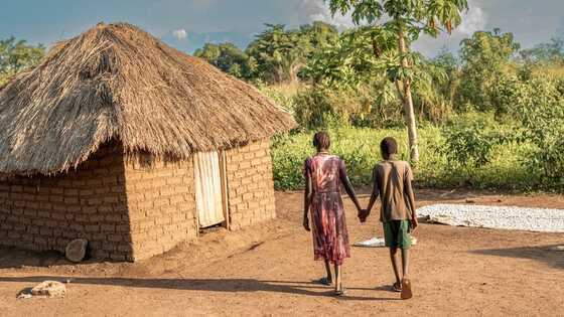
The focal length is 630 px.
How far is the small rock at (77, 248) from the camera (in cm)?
787.1
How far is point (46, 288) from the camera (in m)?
6.500
